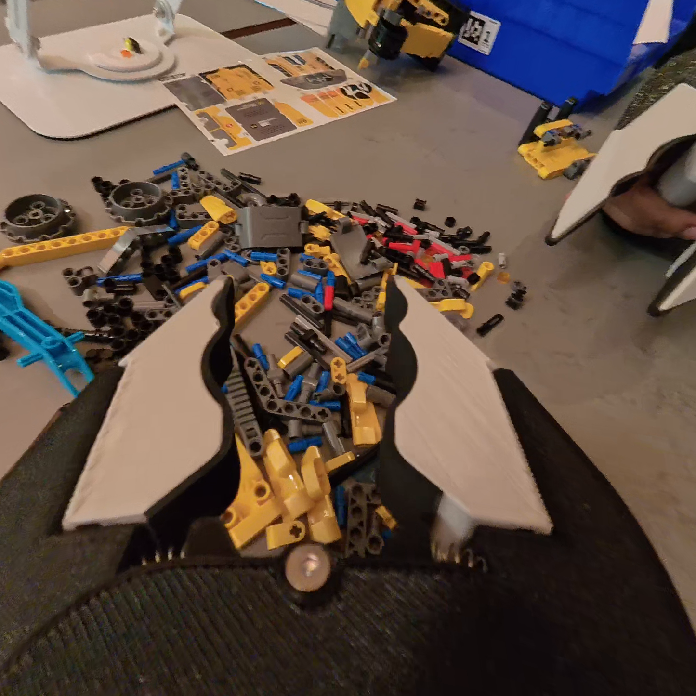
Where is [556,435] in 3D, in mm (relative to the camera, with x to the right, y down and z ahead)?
(40, 16, 81)

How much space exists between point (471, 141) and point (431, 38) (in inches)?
4.71

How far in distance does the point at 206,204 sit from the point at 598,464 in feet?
0.868

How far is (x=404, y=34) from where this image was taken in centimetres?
33.1

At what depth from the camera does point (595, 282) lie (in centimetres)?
27.6

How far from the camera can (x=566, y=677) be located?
0.157 ft

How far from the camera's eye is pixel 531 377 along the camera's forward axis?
226 millimetres

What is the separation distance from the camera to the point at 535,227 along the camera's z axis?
0.298m

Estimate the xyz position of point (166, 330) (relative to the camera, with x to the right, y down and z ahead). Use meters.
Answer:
(-0.049, -0.005, 0.100)

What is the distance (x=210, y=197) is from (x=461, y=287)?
17.5 cm

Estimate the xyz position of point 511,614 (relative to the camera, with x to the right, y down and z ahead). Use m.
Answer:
(0.020, 0.032, 0.052)

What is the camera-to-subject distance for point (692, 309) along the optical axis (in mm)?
277

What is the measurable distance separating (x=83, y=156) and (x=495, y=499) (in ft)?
1.085

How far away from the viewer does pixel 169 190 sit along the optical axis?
0.834 feet

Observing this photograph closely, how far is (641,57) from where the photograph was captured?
37.7 cm

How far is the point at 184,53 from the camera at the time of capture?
1.144 ft

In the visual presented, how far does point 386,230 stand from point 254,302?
0.347ft

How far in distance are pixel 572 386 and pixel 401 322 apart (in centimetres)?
16.2
